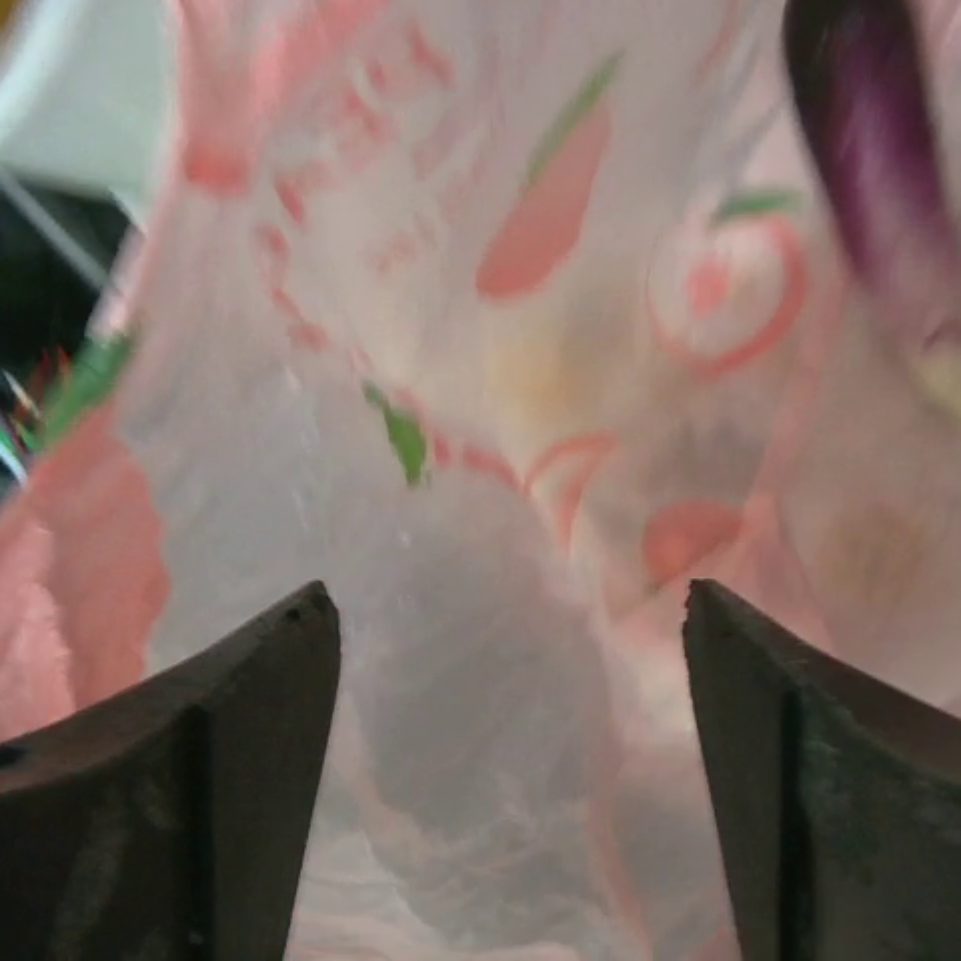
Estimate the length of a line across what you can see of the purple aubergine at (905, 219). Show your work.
True span ≈ 3.6 cm
Edges: (840, 233), (948, 210)
Apparent span = sqrt((948 - 840)^2 + (233 - 210)^2) = 110 px
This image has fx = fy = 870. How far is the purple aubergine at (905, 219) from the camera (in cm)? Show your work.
Distance from the camera = focal length * true span / apparent span = 870 * 3.6 / 110 = 28.5 cm
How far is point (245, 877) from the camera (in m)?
0.099
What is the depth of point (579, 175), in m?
0.357
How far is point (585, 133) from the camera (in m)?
0.355
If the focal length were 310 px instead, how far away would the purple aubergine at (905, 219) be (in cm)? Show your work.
Distance from the camera = focal length * true span / apparent span = 310 * 3.6 / 110 = 10.1 cm
